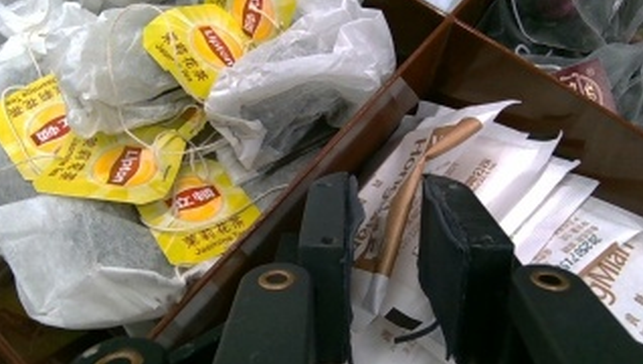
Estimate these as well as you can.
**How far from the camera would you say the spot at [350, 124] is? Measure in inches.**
4.4

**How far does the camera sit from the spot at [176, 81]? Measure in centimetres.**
12.2

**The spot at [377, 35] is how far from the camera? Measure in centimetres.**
11.2

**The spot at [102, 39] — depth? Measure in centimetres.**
11.0

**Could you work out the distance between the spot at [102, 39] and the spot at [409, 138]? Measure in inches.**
3.4

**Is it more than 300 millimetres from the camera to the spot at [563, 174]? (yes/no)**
no

